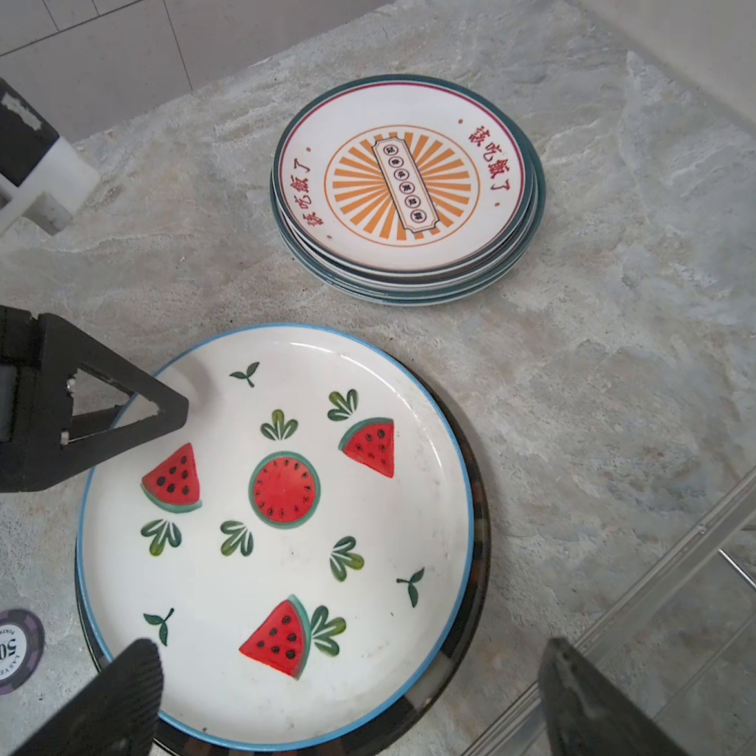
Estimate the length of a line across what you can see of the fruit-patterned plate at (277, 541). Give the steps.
True size ≈ 21.4 cm
Opposite edges: (77, 551), (477, 542)
Size in the image = √((477 − 77)² + (551 − 542)²) = 400 px
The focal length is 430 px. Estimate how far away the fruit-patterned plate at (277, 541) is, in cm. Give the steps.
Distance from the camera = focal length × true size / size in the image = 430 × 21.4 / 400 = 23.0 cm
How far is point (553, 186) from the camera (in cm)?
35.1
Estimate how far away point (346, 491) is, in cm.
25.2
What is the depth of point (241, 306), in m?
0.320
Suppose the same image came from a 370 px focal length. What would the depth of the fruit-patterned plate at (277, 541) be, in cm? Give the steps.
Distance from the camera = focal length × true size / size in the image = 370 × 21.4 / 400 = 19.8 cm
